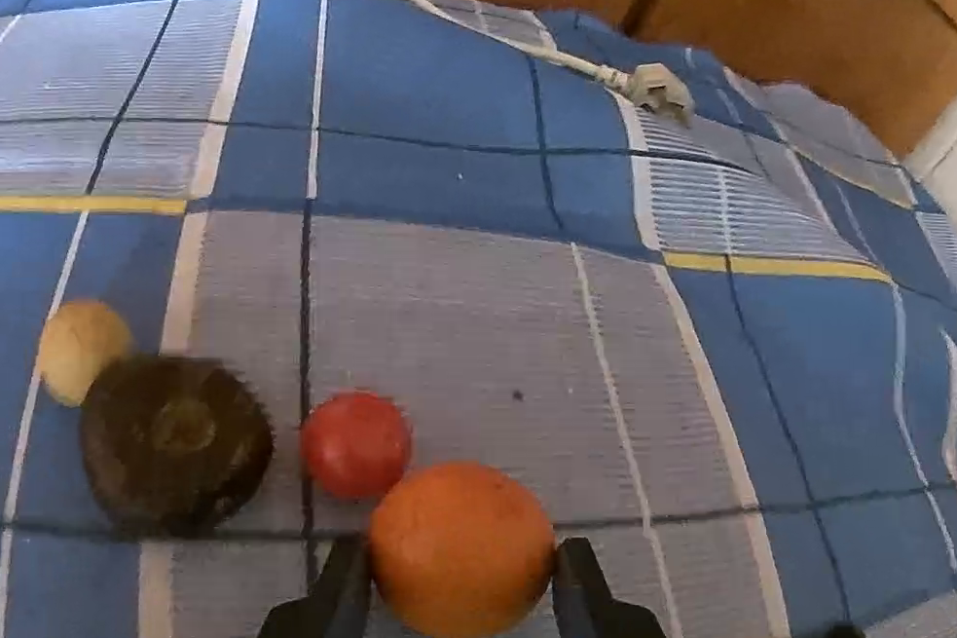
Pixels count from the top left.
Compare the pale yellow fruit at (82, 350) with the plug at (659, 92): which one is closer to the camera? pale yellow fruit
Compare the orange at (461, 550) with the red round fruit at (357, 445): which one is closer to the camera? orange
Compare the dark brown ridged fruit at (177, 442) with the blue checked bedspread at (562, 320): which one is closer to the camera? dark brown ridged fruit
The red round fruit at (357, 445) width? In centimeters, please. 2.5
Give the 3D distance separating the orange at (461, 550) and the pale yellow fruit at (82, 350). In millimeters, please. 96
